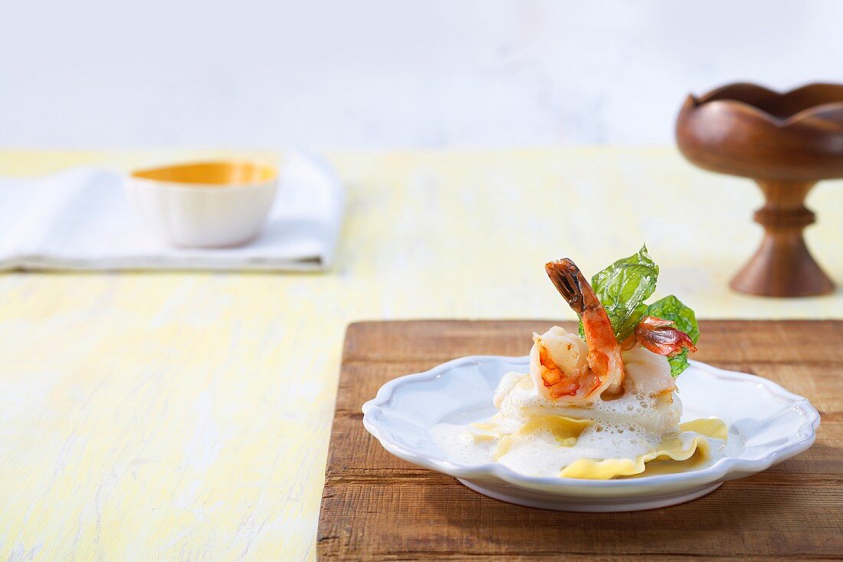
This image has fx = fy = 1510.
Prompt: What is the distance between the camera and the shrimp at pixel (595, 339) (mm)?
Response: ~738mm.

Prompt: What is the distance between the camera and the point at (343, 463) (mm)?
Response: ~781mm.

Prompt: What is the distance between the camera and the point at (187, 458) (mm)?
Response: ~859mm.

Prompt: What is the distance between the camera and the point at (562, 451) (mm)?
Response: ~736mm.

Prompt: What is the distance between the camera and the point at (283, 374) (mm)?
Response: ~1023mm.

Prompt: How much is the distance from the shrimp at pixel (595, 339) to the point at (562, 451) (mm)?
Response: ~57mm.

